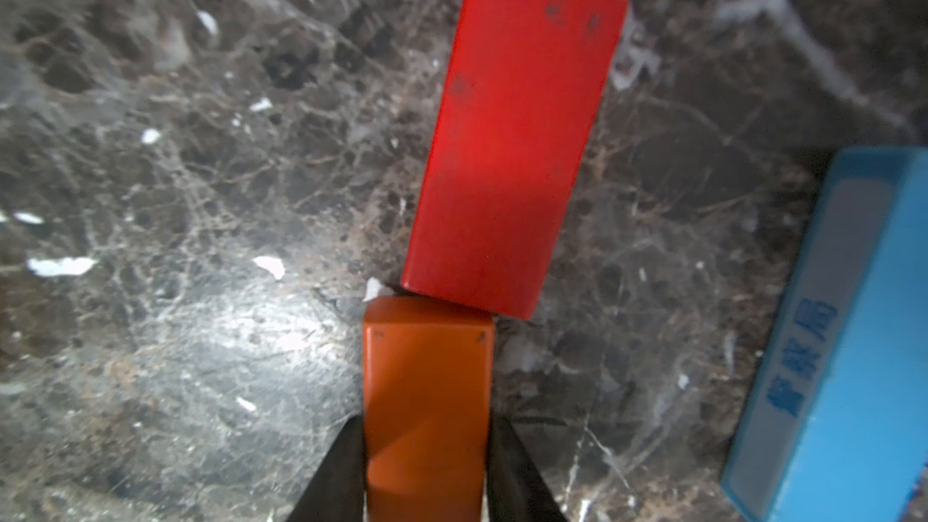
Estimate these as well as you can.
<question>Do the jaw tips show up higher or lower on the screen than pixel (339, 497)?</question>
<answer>higher</answer>
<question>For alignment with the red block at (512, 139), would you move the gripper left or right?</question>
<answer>right</answer>
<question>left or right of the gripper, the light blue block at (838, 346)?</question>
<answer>right</answer>
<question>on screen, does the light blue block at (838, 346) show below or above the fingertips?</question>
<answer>above</answer>
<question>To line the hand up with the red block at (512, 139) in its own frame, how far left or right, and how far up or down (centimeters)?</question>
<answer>right by 1.7 and up by 7.2</answer>
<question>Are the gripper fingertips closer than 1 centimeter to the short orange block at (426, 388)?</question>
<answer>no</answer>
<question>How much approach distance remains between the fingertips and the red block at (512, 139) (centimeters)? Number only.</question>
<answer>0.6</answer>
